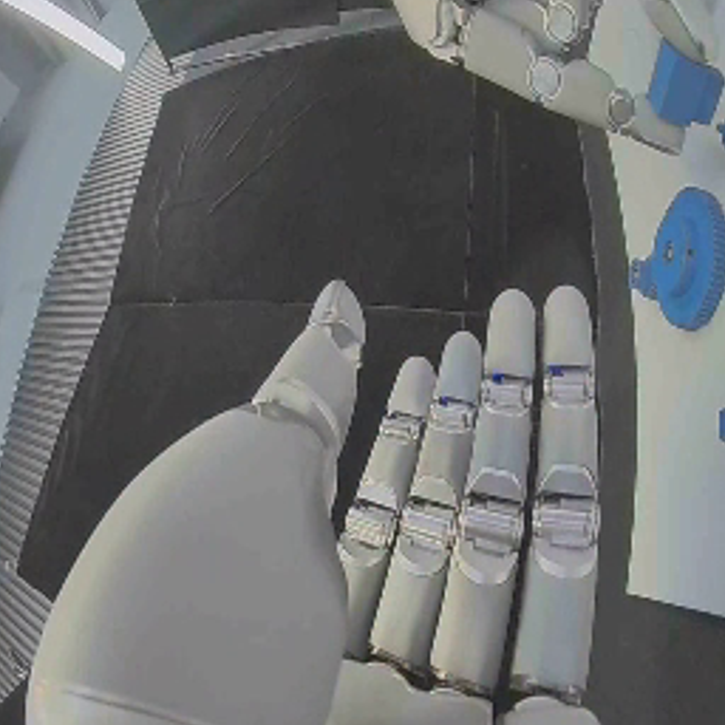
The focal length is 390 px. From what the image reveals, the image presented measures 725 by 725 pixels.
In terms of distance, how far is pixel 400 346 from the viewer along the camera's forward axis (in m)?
0.763

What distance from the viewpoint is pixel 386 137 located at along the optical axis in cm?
90.5

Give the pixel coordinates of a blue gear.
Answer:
(686, 259)

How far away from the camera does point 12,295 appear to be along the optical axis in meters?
1.204

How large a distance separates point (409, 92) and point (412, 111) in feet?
0.209

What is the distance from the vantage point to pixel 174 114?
1159 mm

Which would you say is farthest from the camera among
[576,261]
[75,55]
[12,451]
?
[75,55]

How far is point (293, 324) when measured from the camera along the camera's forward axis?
82.0 cm

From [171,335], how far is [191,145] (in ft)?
1.766

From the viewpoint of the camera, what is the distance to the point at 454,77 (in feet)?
3.032

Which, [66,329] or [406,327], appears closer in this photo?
[406,327]

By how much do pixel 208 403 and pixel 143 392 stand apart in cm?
21.9

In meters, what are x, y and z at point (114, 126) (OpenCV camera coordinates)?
(-0.999, -0.857, 1.311)

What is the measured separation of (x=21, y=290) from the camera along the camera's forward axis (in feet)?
3.940

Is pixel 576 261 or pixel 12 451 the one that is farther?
pixel 12 451

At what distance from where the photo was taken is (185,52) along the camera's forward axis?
1159mm

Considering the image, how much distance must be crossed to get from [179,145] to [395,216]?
0.764 meters

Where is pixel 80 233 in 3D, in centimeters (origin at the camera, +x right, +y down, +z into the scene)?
(-103.9, -43.7, 117.3)
